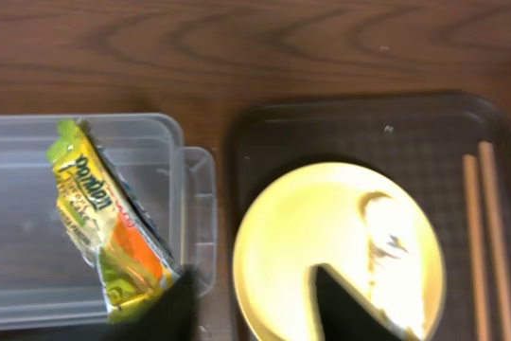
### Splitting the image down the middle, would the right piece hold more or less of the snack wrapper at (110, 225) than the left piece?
less

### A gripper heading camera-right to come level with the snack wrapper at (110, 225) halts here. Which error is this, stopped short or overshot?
overshot

